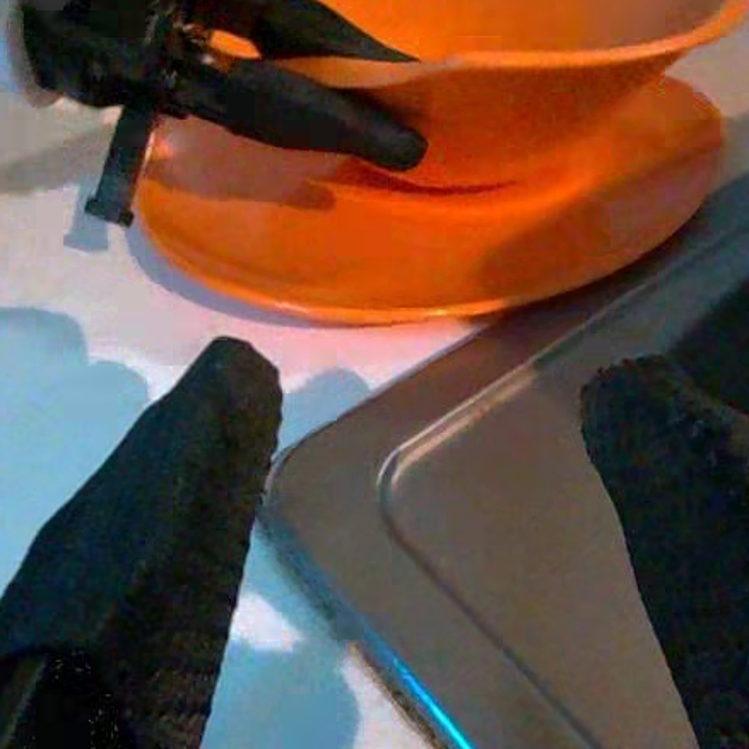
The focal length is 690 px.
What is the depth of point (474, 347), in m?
0.20
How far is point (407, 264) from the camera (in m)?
0.23
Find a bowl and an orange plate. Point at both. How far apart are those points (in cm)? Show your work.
Bowl: at (537, 35), depth: about 29.5 cm
Orange plate: at (306, 235), depth: about 24.1 cm
Offset in the image plane: about 13.2 cm
Depth offset = 29.5 - 24.1 = 5.4 cm
Straight-line distance = sqrt(offset in the image plane^2 + depth offset^2) = sqrt(13.2^2 + 5.4^2) = 14.3 cm
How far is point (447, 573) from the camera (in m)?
0.15
